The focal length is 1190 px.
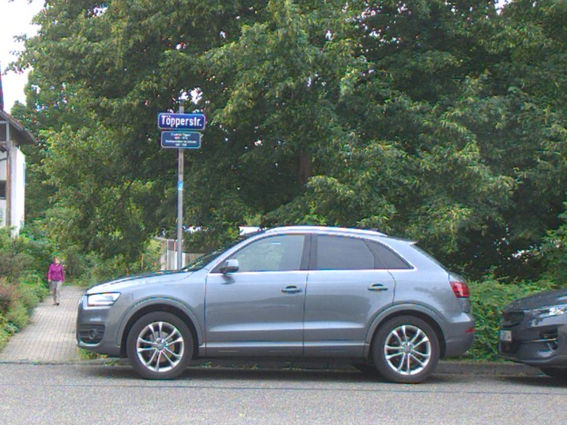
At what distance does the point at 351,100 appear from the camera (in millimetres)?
17626

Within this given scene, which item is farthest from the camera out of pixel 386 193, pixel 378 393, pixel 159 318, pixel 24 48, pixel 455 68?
pixel 455 68

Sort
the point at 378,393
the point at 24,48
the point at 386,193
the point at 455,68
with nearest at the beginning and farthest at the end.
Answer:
1. the point at 378,393
2. the point at 386,193
3. the point at 24,48
4. the point at 455,68

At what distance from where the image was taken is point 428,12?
18497 millimetres

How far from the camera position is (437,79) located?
60.2 feet

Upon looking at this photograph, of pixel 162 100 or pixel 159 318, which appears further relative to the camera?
pixel 162 100

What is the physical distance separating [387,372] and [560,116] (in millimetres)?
5430

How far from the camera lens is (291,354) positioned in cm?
1248

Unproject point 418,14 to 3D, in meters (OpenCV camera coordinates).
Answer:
(1.85, -2.62, 16.81)

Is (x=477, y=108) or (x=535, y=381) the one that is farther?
(x=477, y=108)

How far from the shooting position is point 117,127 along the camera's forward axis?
20.2 m

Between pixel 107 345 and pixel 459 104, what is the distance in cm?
665

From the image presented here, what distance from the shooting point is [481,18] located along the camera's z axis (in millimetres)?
17549

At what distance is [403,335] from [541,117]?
5.51 metres

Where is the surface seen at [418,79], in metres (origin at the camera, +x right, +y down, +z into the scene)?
(2.05, -1.94, 18.51)

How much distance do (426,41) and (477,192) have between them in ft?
10.1

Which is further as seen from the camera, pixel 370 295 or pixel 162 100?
pixel 162 100

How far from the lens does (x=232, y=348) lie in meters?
12.4

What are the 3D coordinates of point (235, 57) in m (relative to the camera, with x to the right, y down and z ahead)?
(-0.59, -1.81, 14.60)

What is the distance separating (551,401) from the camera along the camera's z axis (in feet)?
36.6

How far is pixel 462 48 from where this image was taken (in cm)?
1807

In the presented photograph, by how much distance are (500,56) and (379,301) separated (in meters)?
7.58

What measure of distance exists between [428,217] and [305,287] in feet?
13.8
